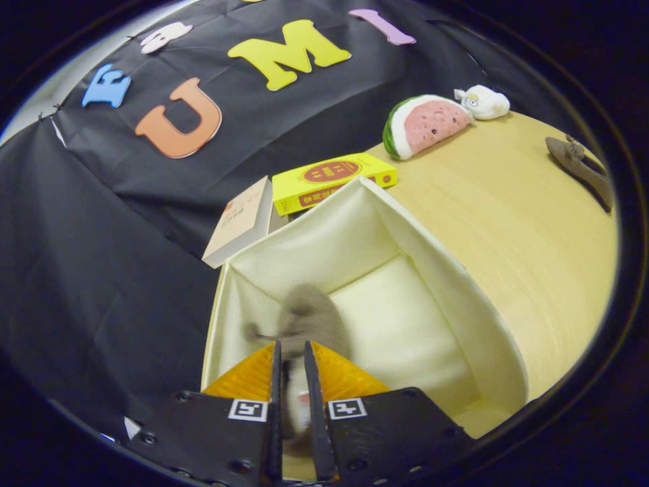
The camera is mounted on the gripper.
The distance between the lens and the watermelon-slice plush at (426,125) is 41.5 centimetres.
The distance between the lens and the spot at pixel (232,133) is 61.0 centimetres.
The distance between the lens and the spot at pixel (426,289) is 24.8 centimetres.
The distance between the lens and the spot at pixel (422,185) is 42.2 centimetres.
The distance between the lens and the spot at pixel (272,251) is 24.0 centimetres.
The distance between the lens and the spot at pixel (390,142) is 47.2 centimetres.
